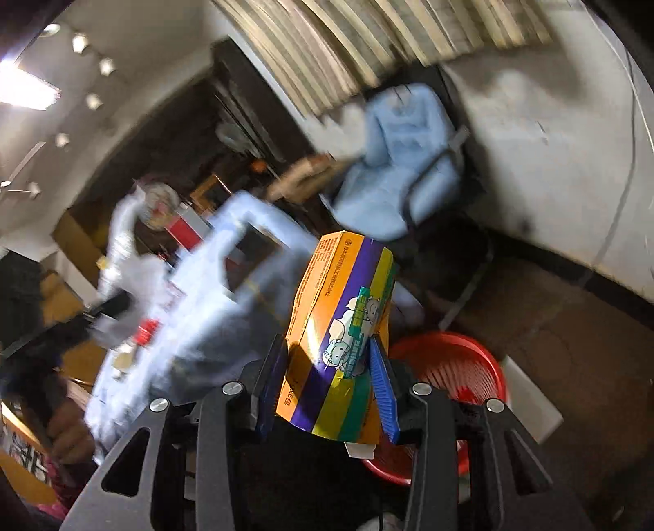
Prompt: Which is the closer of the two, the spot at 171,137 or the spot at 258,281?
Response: Checking the spot at 171,137 against the spot at 258,281, the one with less depth is the spot at 258,281.

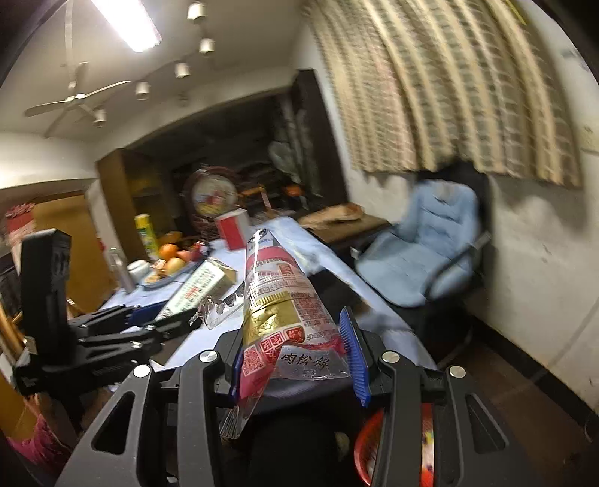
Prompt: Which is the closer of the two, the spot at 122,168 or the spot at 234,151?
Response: Checking the spot at 122,168 against the spot at 234,151, the one with less depth is the spot at 122,168.

